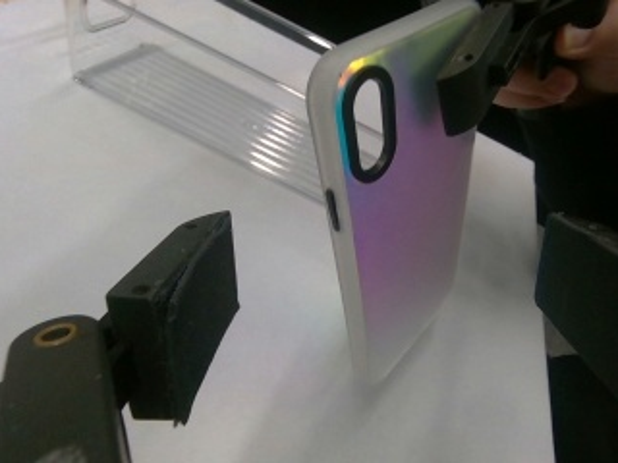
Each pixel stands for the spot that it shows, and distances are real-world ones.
The segment joining point (22, 238) and point (290, 72) has a length of 288 millimeters.
Between point (588, 444) and point (290, 72), the one that comes first in depth is point (588, 444).
The distance from the camera to point (564, 164) comes out to 244 millimeters.
Measured from the camera, point (128, 26) is 343 millimeters away.
Relative to point (221, 195), point (261, 114) is further back by 76 millimeters.
From where the picture was taken, point (22, 238) is about 226 millimeters away.
